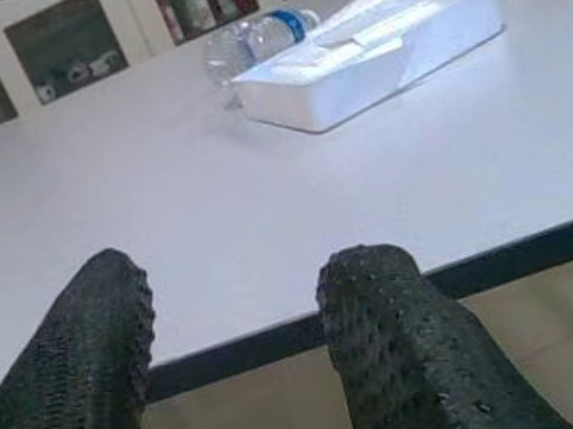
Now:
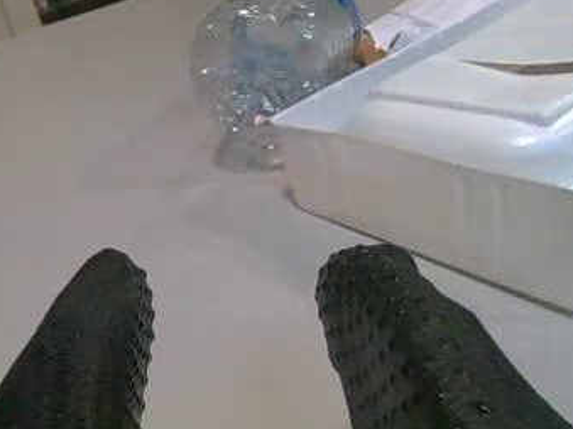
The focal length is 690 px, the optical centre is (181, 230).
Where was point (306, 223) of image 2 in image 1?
[250, 130]
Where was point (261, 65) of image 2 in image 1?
[236, 59]
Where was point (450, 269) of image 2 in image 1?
[290, 135]
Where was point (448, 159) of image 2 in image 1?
[278, 87]
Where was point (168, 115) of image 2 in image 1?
[212, 95]
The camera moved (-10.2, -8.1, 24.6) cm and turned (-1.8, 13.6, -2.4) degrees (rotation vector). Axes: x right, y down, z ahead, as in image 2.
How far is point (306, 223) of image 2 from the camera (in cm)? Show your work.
Match in image 1: (250, 130)
Lens distortion: small
With the camera's turn undone = (250, 130) rotated by (1.8, -13.6, 2.4) degrees = (90, 107)
Shift in x = 90 - 306 = -216 px
Pixels from centre = 90 - 181 = -91 px
Depth = (focal length * move right - pixels from centre * move ahead) / shift = (690 * (-10.2) - (-91) * 24.6) / (-216) = (-7038 - (-2238.6)) / (-216) = -4799.4 / (-216) = 22.2 cm
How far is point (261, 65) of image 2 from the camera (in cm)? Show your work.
Match in image 1: (236, 59)
Lens distortion: small
With the camera's turn undone = (236, 59) rotated by (1.8, -13.6, 2.4) degrees = (79, 33)
Shift in x = 79 - 261 = -182 px
Pixels from centre = 79 - 181 = -102 px
Depth = (focal length * move right - pixels from centre * move ahead) / shift = (690 * (-10.2) - (-102) * 24.6) / (-182) = (-7038 - (-2509.2)) / (-182) = -4528.8 / (-182) = 24.9 cm
